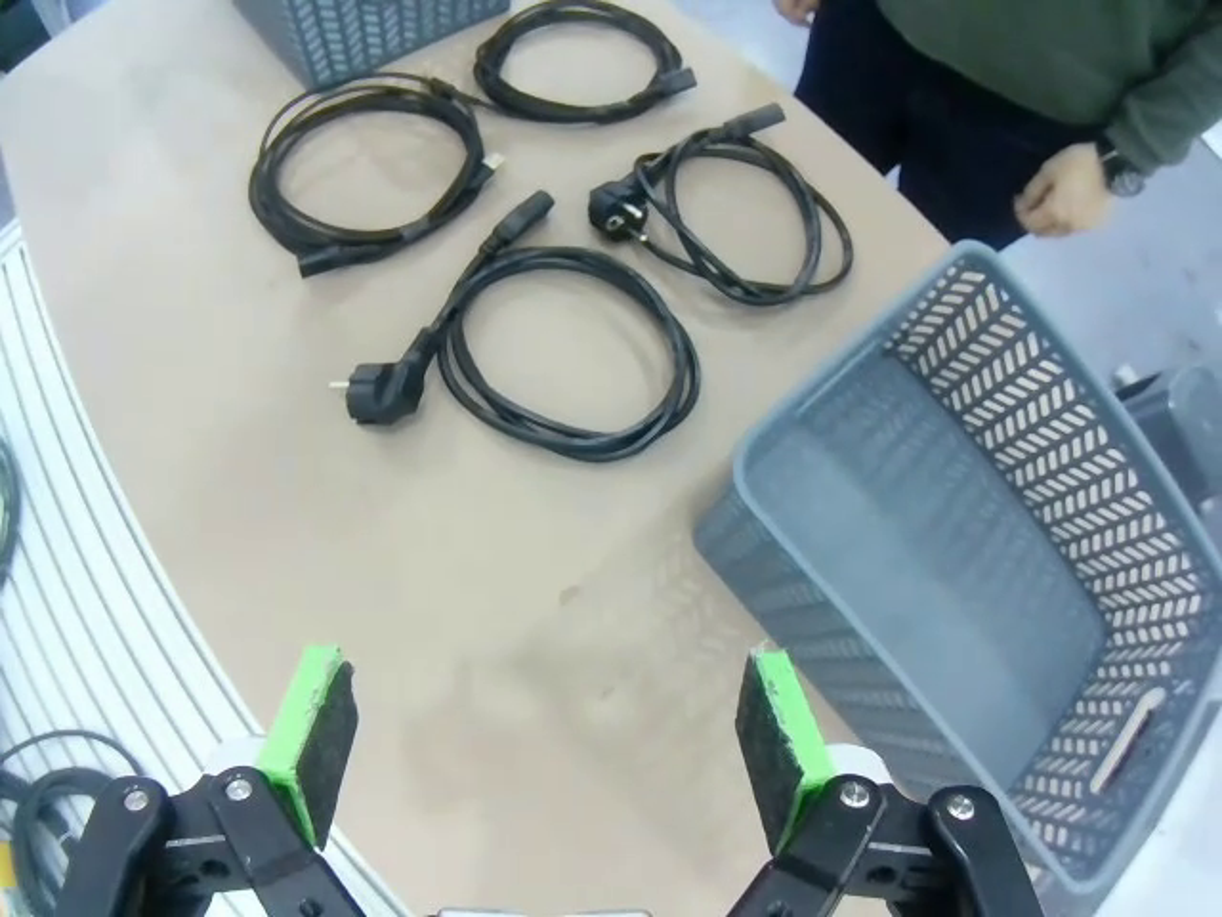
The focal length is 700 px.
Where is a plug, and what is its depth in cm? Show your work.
Pixel: (384, 392)
Opposite edges: (347, 411), (430, 364)
Apparent size = sqrt((430 - 347)^2 + (411 - 364)^2) = 95 px
Physical size ≈ 5.5 cm
Depth = focal length * physical size / apparent size = 700 * 5.5 / 95 = 40.5 cm
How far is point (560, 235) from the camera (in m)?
0.455
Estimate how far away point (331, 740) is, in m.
0.123
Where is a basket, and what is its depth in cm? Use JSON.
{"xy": [951, 524], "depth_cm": 42.4}
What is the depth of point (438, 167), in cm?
46.2
